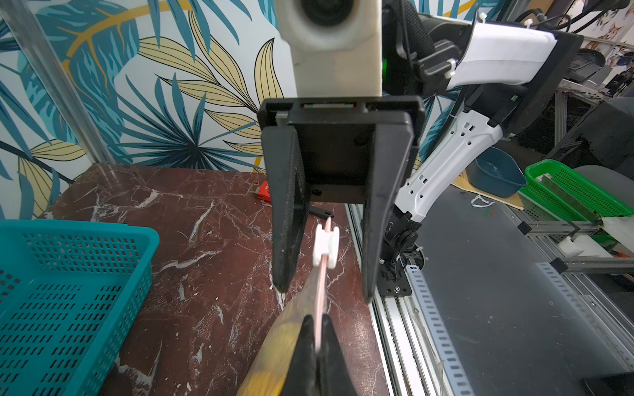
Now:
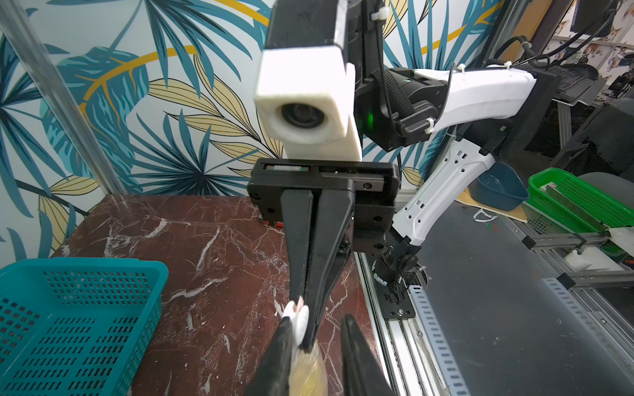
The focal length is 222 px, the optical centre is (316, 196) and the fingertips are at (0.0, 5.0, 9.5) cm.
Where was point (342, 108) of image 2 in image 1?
out of view
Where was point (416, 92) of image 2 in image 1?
[439, 27]
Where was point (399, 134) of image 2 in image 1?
[416, 77]
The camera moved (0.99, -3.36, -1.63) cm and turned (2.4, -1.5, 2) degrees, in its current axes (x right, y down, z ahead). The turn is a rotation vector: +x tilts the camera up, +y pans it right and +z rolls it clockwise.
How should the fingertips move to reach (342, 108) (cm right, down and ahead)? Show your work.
Match in image 1: out of view, so can't triangulate
Estimated depth ≈ 8.3 cm
Right of the camera ≈ 1.0 cm
Down from the camera ≈ -3.1 cm
From the fingertips = (right, down, depth) - fingertips = (1.0, -3.1, 8.3) - (0.0, 5.0, 9.5) = (1.0, -8.1, -1.2) cm
Between the fingers? no
